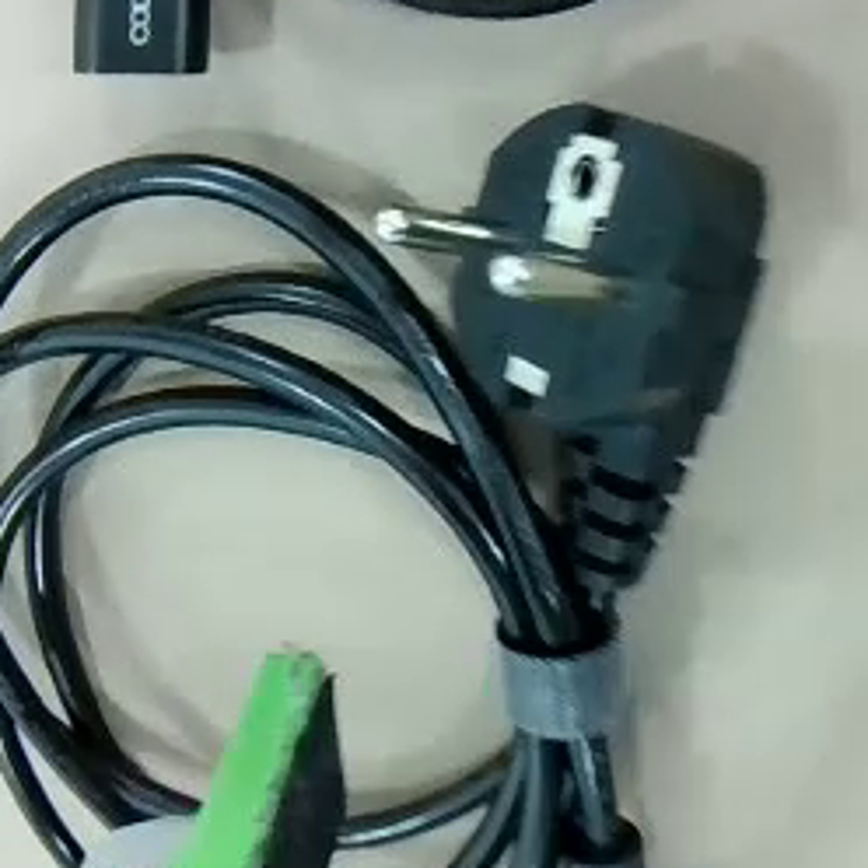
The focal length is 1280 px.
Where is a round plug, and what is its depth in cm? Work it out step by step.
Position in the image: (610, 239)
Opposite edges: (502, 404), (758, 252)
Apparent span = √((758 − 502)² + (404 − 252)²) = 298 px
Physical span ≈ 3.5 cm
Distance from the camera = focal length × physical span / apparent span = 1280 × 3.5 / 298 = 15.0 cm
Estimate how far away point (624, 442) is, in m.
0.157
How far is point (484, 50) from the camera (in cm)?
16.2
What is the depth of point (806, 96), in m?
0.157
